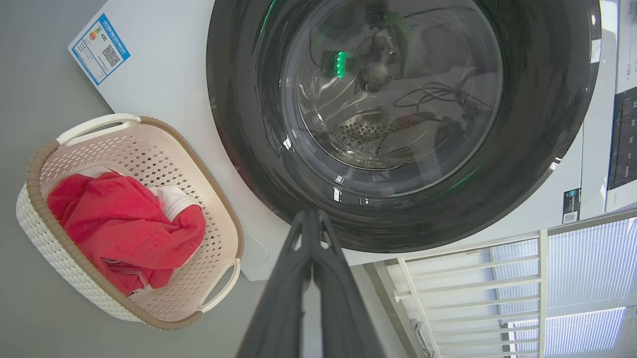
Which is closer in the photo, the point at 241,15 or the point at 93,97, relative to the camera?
the point at 241,15

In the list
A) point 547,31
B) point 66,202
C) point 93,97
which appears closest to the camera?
point 547,31

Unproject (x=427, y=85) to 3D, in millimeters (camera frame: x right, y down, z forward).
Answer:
(144, -117, 312)

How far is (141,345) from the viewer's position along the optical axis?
1.186ft

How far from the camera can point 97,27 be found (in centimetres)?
33.8

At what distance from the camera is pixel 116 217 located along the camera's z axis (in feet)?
0.958

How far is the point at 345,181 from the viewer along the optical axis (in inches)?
15.87

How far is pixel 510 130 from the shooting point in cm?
28.9

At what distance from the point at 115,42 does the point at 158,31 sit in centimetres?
8.4

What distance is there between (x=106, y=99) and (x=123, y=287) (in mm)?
312

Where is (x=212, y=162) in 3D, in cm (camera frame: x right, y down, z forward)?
(-18.1, -2.0, 41.5)

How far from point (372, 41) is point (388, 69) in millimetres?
41

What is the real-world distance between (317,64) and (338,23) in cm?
5.6

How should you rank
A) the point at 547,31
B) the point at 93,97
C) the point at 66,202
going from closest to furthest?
1. the point at 547,31
2. the point at 66,202
3. the point at 93,97

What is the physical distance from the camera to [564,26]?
0.729 ft

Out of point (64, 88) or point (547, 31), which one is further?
point (64, 88)

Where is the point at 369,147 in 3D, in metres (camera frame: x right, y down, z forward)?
(0.080, -0.042, 0.373)

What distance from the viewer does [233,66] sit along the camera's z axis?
30.0cm

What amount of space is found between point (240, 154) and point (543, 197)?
17.47 inches

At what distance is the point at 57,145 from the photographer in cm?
24.2

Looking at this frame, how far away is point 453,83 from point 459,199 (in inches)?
6.18

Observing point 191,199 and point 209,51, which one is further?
point 191,199

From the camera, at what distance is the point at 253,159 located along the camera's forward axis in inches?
14.07
